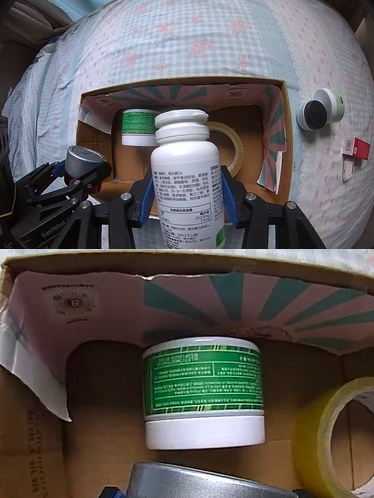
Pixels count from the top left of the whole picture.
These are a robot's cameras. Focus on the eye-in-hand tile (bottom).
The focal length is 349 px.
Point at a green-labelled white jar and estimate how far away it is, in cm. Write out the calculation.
Position in the image: (203, 396)
Endpoints: (142, 396), (262, 390)
Span in pixels = sqrt((262 - 142)**2 + (396 - 390)**2) = 120 px
Actual span ~ 6.4 cm
Distance from the camera = focal length * actual span / span in pixels = 349 * 6.4 / 120 = 18.6 cm
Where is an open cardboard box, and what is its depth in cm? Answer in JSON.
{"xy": [25, 469], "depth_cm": 14.2}
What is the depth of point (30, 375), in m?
0.147
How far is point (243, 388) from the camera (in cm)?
17.7
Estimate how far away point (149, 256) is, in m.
0.138
